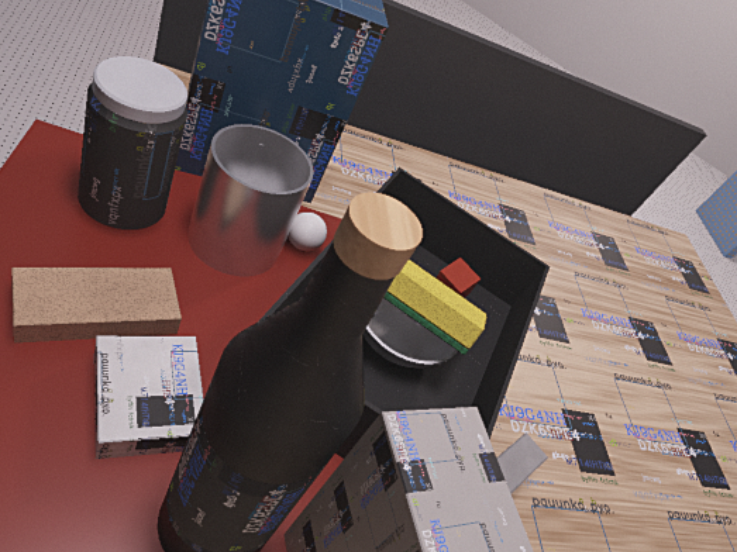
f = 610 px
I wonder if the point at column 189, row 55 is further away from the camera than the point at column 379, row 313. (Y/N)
Y
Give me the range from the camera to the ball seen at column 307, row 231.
0.617 m
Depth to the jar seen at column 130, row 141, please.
0.496 m
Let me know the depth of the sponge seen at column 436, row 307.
0.531 m
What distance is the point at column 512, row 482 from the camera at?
0.508 m
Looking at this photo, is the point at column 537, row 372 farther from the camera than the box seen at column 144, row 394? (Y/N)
Y
